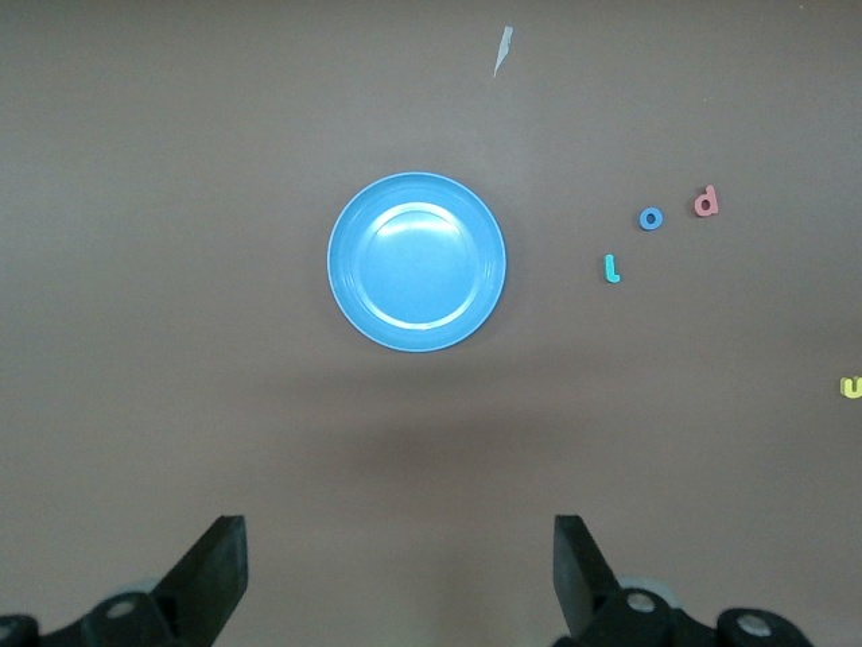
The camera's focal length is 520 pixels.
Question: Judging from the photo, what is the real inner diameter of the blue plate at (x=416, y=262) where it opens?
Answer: 18.6 centimeters

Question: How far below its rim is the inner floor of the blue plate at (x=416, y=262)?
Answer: 1.8 centimeters

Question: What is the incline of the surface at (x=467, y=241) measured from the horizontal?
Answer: 11 deg

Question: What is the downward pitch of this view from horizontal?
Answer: 82 deg

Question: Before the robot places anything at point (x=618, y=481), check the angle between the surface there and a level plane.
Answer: 0 deg

